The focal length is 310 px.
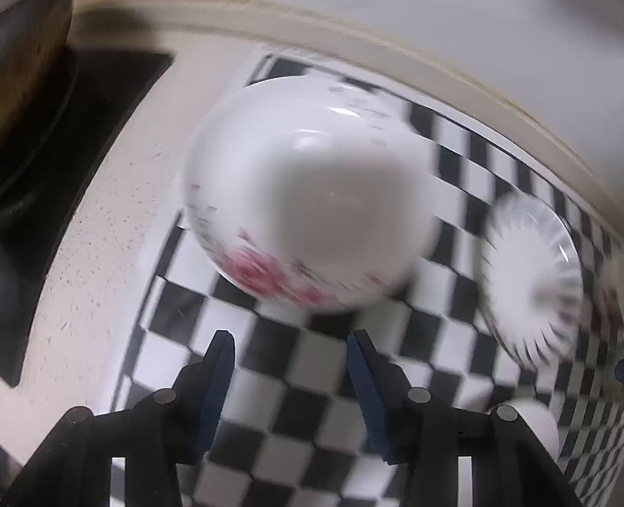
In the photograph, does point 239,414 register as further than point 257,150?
No

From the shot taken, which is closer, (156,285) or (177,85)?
(156,285)

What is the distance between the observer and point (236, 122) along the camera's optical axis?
263mm

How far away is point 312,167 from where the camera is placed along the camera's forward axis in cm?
29.1

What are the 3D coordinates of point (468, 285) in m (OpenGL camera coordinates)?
(0.165, -0.032, -0.290)

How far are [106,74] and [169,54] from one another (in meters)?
0.092

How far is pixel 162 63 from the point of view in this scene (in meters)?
0.302

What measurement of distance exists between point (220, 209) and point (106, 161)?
0.153 meters

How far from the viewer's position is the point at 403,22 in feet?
0.861

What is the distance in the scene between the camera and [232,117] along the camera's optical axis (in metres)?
0.260

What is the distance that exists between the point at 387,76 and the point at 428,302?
28.0cm

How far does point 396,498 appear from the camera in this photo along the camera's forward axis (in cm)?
22.7

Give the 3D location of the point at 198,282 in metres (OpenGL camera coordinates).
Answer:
(-0.097, -0.025, -0.249)

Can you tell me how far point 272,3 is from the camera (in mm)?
281

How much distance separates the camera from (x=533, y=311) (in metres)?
0.296

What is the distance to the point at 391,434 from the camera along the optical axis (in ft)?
0.219

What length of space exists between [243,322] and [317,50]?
0.336 metres

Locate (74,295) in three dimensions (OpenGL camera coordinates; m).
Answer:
(-0.228, -0.040, -0.226)

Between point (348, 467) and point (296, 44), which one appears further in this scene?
point (296, 44)

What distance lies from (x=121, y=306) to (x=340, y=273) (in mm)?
200

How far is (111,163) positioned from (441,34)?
39.2 centimetres
